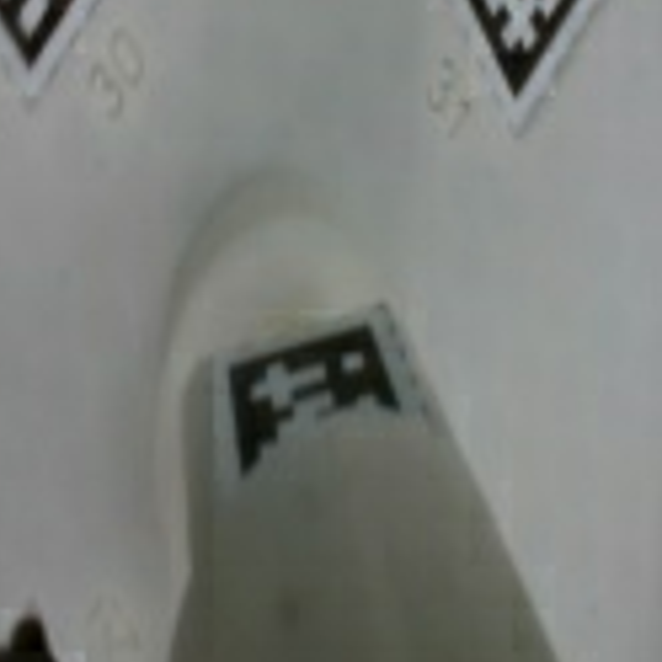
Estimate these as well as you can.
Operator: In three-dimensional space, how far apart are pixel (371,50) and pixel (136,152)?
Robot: About 4.4 centimeters, straight-line.
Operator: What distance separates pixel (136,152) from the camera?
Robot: It's 15.0 centimeters away.
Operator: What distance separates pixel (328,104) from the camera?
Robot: The camera is 15.4 centimeters from pixel (328,104).
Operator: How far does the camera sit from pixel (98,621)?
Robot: It's about 16.2 centimeters away.
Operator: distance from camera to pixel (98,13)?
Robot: Estimated at 14.6 centimeters.
